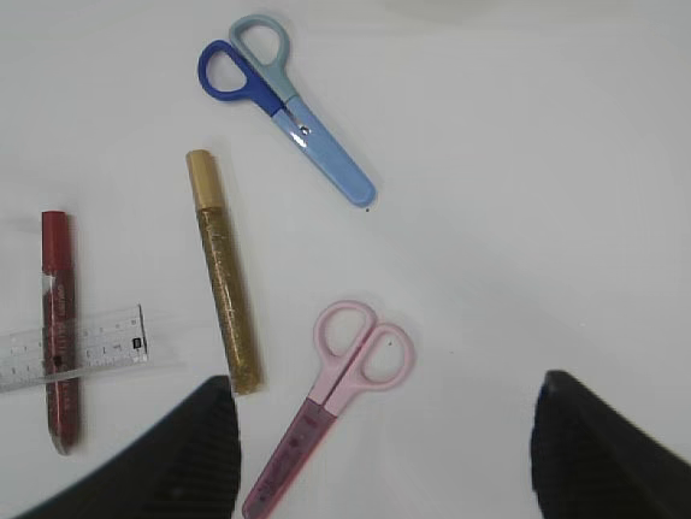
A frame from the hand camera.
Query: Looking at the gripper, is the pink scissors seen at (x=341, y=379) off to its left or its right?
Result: Pretty sure it's left.
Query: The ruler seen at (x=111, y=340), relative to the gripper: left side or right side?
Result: The ruler seen at (x=111, y=340)? left.
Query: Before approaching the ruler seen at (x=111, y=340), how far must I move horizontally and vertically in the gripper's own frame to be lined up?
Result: The sideways and vertical offset from the gripper's axis to the ruler seen at (x=111, y=340) is 134 millimetres to the left and 85 millimetres down.
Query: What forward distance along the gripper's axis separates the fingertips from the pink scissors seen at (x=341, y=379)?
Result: 149 millimetres or so.
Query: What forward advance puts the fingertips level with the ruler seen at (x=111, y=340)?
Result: Close to 163 millimetres.
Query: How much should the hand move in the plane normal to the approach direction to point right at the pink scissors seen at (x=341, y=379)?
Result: The gripper should go 18 millimetres to the left and 103 millimetres down.
